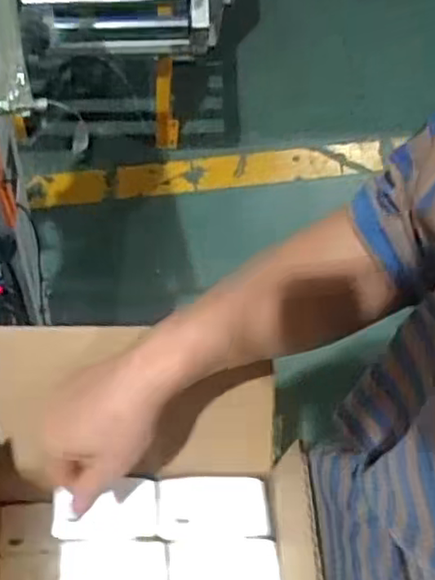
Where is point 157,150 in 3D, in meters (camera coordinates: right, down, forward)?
(-0.176, -0.368, 1.794)

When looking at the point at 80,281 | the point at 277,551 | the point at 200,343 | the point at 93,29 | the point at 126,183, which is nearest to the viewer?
the point at 200,343

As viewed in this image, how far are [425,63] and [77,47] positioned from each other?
101.7cm

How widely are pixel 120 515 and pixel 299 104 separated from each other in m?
1.496

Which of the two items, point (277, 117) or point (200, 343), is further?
point (277, 117)

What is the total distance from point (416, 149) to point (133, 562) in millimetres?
367

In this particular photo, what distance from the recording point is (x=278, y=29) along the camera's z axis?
1684 mm

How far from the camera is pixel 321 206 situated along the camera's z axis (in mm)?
1683

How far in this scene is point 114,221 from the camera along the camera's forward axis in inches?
60.71

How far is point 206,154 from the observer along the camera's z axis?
175.1 centimetres

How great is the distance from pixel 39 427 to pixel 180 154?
1.293 m

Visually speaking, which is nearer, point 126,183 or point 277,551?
point 277,551

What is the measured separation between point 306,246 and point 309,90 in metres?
1.481

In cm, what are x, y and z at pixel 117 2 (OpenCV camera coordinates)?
(-19.6, -52.6, 125.7)

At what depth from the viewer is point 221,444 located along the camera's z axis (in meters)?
0.542

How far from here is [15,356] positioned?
52.8 centimetres

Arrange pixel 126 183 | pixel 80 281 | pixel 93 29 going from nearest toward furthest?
pixel 93 29 → pixel 80 281 → pixel 126 183

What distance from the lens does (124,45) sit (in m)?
1.213

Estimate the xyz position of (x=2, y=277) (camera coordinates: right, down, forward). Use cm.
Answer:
(-30.0, -1.6, 86.1)

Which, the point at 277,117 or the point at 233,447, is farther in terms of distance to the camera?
the point at 277,117

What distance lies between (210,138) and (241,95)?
135 millimetres

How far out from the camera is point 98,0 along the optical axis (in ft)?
4.090

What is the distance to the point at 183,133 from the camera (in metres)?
1.808
